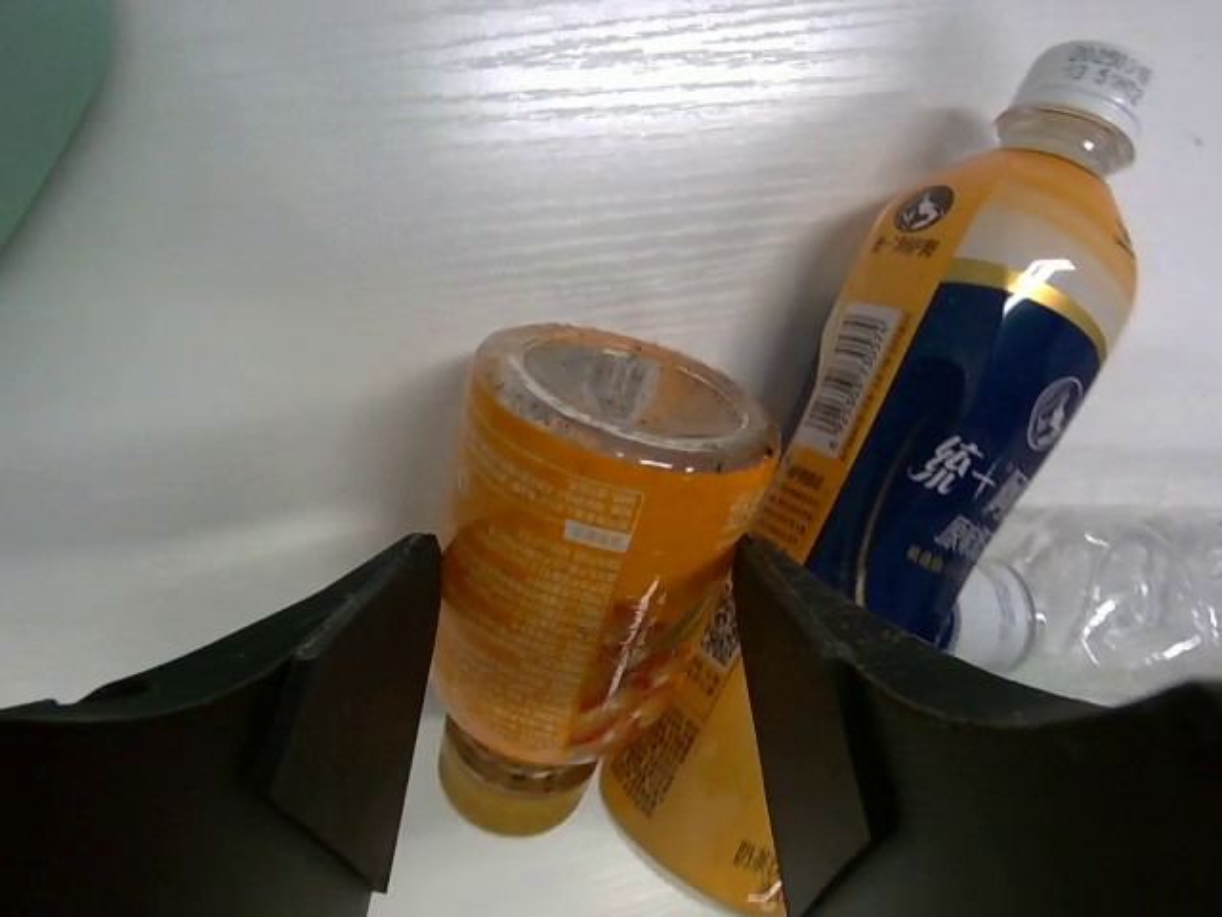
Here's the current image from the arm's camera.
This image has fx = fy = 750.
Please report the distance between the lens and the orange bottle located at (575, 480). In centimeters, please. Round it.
Looks like 12 centimeters.
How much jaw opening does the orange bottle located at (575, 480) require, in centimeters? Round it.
Best guess: 6 centimeters.
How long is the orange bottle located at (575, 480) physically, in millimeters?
I'd put the orange bottle located at (575, 480) at 112 millimeters.
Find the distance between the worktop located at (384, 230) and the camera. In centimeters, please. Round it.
Looks like 18 centimeters.
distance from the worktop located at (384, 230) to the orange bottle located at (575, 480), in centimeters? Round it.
approx 9 centimeters
